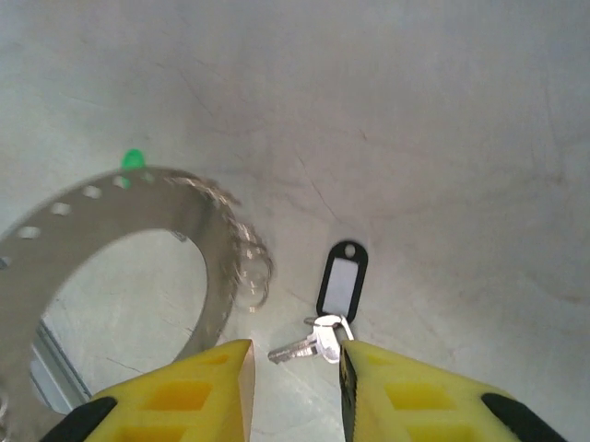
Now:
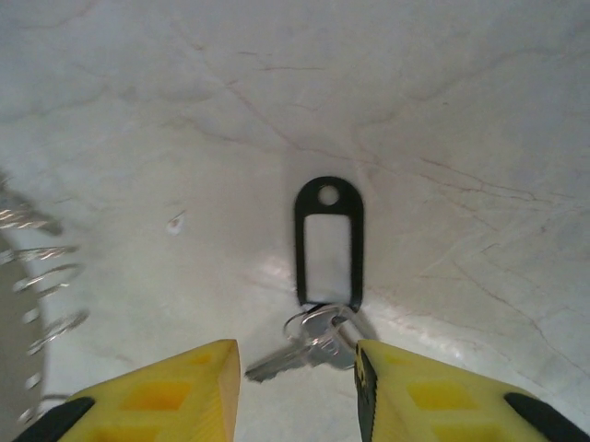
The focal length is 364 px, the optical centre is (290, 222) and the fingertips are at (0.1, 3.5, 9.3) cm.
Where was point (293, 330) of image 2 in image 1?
[308, 327]
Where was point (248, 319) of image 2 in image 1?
[281, 318]
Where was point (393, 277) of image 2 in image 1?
[374, 306]
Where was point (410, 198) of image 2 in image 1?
[393, 262]
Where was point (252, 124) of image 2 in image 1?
[319, 205]
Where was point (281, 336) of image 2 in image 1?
[299, 331]
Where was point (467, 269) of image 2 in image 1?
[418, 309]
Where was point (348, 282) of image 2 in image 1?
[348, 303]
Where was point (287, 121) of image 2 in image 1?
[338, 207]
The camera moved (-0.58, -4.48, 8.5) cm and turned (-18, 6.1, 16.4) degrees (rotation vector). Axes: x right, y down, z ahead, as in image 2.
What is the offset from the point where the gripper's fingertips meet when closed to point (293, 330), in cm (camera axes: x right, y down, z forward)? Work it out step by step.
Match in image 1: (308, 327)
Lens distortion: small
Without the rotation = (308, 327) rotated by (18, -6.1, -16.4) degrees = (281, 208)
Shift in y = 208 - 330 = -122 px
Pixels from centre = 208 - 222 = -14 px
Depth = (focal length * move down - pixels from centre * move ahead) / shift = (364 * (-4.48) - (-14) * 8.5) / (-122) = (-1630.72 - (-119)) / (-122) = -1511.72 / (-122) = 12.4 cm
Right of the camera = (x - centre x) * depth / focal length = (293 - 290) * 12.4 / 364 = 0.1 cm
Down from the camera = (y - centre y) * depth / focal length = (330 - 222) * 12.4 / 364 = 3.7 cm
Offset = (right, down, depth) - fingertips = (0.1, 3.7, 12.4) - (0.1, 3.5, 9.3) = (0.0, 0.2, 3.1) cm
Between the fingers? no
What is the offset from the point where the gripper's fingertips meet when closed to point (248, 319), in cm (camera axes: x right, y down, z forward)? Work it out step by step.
Match in image 1: (281, 318)
Lens distortion: small
Without the rotation = (281, 318) rotated by (18, -6.1, -16.4) degrees = (254, 207)
Shift in y = 207 - 319 = -112 px
Pixels from centre = 207 - 222 = -15 px
Depth = (focal length * move down - pixels from centre * move ahead) / shift = (364 * (-4.48) - (-15) * 8.5) / (-112) = (-1630.72 - (-127.5)) / (-112) = -1503.22 / (-112) = 13.4 cm
Right of the camera = (x - centre x) * depth / focal length = (248 - 290) * 13.4 / 364 = -1.5 cm
Down from the camera = (y - centre y) * depth / focal length = (319 - 222) * 13.4 / 364 = 3.6 cm
Offset = (right, down, depth) - fingertips = (-1.5, 3.6, 13.4) - (0.1, 3.5, 9.3) = (-1.6, 0.1, 4.1) cm
Between the fingers? no
